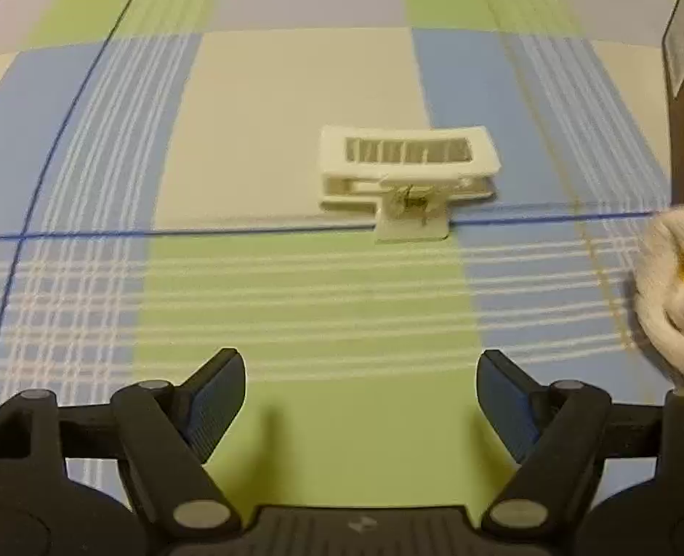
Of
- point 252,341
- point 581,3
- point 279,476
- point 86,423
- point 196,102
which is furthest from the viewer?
point 581,3

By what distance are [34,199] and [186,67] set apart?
12.8cm

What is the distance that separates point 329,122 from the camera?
0.955 ft

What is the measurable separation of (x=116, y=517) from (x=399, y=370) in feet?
0.537

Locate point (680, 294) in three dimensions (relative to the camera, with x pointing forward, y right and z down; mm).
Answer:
(196, 141, 10)

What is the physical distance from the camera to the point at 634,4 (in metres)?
0.404

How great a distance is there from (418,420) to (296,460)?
4.9 cm

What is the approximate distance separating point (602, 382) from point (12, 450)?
0.215 metres

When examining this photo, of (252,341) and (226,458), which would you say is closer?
(226,458)

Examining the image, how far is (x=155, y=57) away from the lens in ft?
1.053

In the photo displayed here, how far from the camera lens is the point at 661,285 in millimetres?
203

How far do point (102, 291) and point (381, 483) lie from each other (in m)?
0.145

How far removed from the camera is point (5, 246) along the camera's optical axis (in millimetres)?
237

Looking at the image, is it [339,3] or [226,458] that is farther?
[339,3]

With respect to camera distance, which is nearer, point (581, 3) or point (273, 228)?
point (273, 228)

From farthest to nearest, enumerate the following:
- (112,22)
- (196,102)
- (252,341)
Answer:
(112,22), (196,102), (252,341)

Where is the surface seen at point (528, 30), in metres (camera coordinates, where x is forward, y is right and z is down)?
(0.359, 0.140, -0.183)

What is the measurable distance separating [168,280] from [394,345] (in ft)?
0.336

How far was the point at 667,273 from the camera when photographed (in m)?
0.201

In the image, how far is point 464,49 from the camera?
0.338m

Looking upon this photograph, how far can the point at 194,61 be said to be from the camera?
0.319m

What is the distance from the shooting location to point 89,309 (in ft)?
0.731

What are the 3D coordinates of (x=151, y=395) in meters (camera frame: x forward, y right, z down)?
(0.101, -0.037, 0.023)
